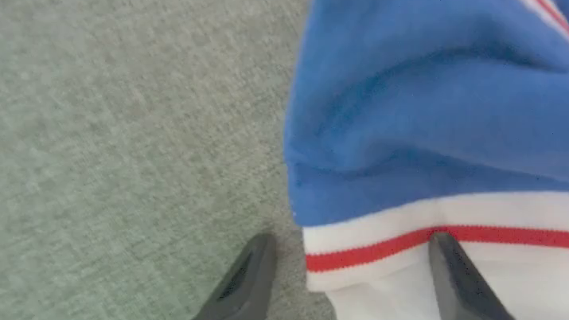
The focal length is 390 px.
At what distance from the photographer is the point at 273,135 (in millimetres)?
93

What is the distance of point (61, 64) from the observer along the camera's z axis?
0.097 metres

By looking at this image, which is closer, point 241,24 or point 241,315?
point 241,315

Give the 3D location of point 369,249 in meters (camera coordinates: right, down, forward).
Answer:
(0.020, 0.022, 0.092)

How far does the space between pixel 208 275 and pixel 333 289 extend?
0.028 m

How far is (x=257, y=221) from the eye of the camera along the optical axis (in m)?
0.091

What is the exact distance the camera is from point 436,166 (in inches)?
3.67

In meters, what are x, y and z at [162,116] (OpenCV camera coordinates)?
(-0.026, -0.009, 0.094)

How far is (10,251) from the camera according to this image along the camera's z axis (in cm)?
9.1

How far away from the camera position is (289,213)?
9.1cm

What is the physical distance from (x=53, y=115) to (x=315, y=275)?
0.067m

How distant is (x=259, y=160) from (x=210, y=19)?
3.5 centimetres

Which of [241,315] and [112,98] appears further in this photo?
[112,98]

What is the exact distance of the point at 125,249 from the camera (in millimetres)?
90

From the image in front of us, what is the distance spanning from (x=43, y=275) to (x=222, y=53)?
6.0cm

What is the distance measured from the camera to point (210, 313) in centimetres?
7.5

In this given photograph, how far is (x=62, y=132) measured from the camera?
94 mm

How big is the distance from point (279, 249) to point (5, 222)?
0.186ft

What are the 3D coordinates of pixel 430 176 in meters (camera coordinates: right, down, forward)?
(0.036, 0.004, 0.094)

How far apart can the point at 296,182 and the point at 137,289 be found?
0.132 ft
